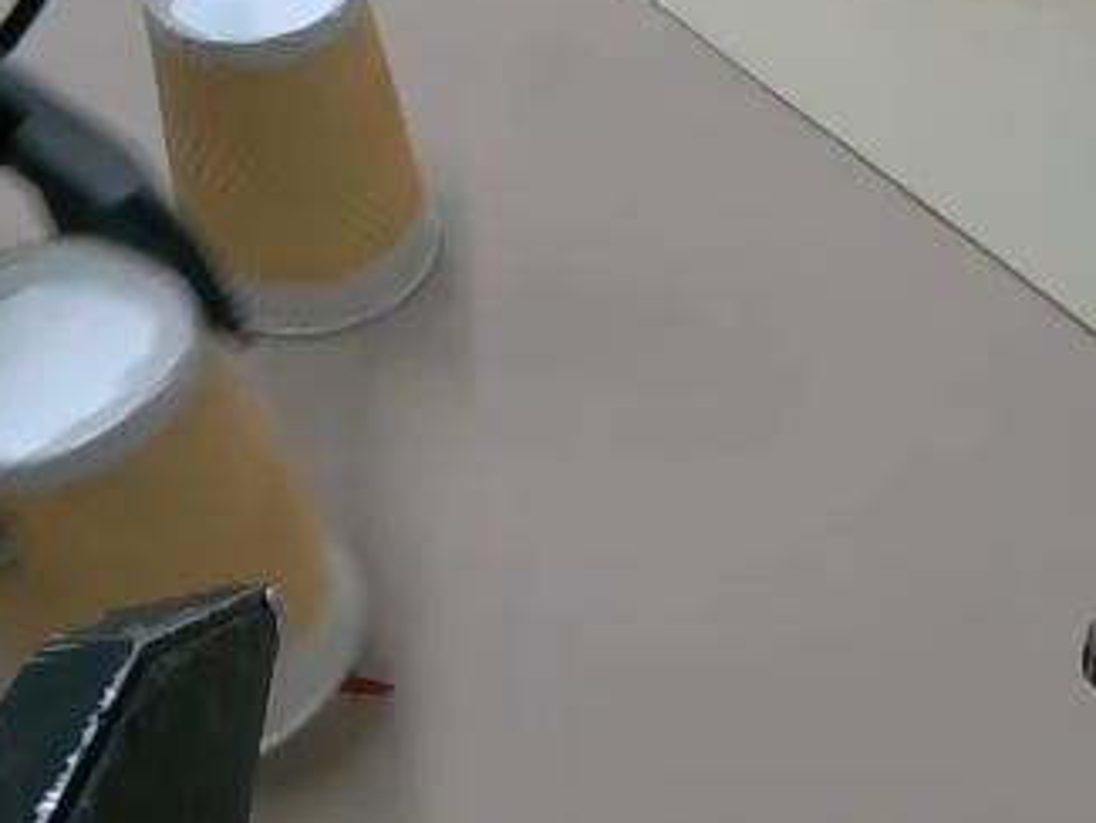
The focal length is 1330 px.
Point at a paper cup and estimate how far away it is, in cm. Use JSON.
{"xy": [281, 123], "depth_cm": 32.0}
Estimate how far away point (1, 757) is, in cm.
6.6
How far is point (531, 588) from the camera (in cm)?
33.3
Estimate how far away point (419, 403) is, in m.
0.371
